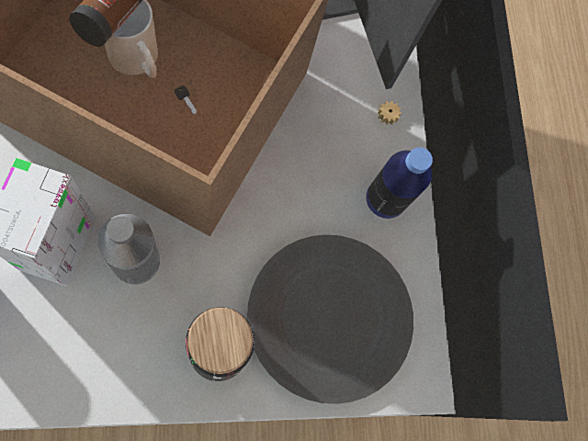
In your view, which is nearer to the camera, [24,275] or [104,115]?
[24,275]

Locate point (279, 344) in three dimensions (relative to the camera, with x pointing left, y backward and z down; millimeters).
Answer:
(19, -864, 166)

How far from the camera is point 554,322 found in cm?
183.3

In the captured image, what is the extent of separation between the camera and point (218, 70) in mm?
972

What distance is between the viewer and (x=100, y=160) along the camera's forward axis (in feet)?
2.707

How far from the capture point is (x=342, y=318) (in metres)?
0.890

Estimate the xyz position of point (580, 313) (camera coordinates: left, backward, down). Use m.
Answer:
(-0.811, -1.850, 0.265)

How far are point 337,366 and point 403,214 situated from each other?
0.795 feet

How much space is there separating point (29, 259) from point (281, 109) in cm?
41.0

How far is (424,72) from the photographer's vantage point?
121.5 cm

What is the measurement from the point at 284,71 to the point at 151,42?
0.796 ft

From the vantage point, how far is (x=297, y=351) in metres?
0.869

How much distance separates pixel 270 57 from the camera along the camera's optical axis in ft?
3.244

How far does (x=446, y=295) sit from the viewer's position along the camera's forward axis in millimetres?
1109

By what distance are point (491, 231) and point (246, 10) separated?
1.545 feet

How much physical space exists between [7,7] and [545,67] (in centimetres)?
169.7

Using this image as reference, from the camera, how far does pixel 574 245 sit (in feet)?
6.255

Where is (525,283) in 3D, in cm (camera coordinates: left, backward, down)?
(-29.7, -83.6, 8.1)

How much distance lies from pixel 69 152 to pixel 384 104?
0.465 m

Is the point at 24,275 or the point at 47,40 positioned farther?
the point at 47,40
